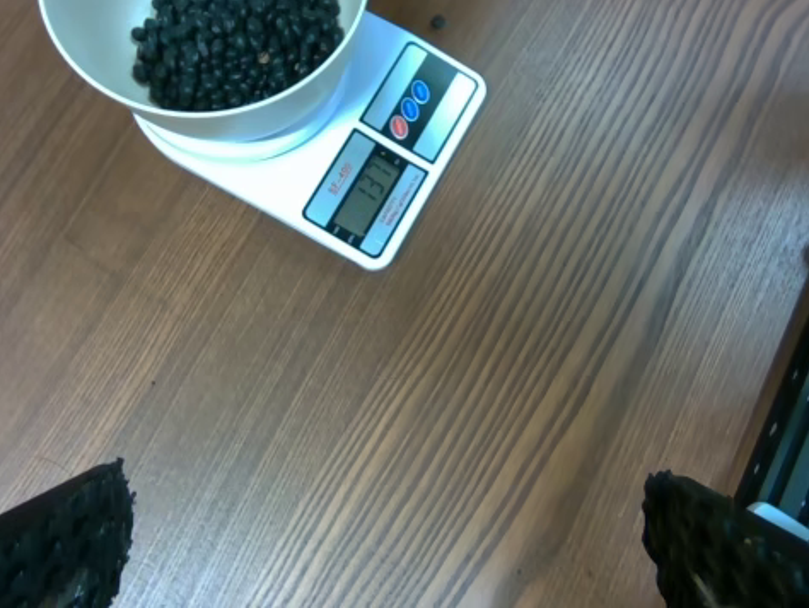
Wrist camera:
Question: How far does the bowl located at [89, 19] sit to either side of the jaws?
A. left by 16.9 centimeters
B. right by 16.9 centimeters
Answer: A

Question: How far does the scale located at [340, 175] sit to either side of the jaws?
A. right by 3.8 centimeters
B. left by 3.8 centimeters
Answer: B

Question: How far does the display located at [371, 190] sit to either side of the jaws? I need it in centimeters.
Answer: Left by 1.9 centimeters

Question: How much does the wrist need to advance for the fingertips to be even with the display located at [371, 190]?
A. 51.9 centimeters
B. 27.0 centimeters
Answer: B

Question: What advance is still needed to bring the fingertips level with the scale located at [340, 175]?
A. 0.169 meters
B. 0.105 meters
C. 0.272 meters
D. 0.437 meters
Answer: C

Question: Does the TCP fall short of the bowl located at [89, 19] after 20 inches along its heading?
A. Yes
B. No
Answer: B

